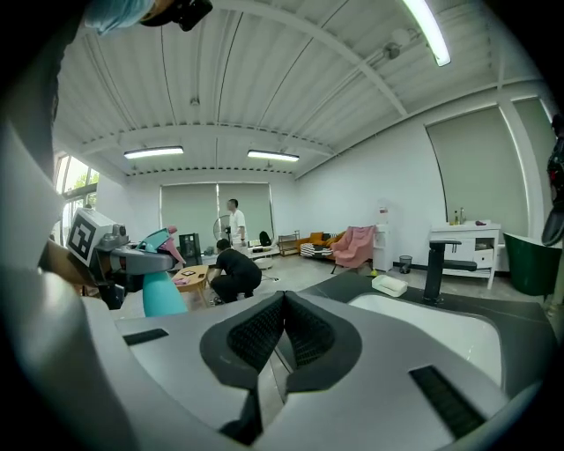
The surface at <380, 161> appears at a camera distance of 2.27 m.
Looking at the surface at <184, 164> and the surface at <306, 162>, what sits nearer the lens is the surface at <184, 164>.
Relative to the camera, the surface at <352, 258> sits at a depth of 2.00 m.
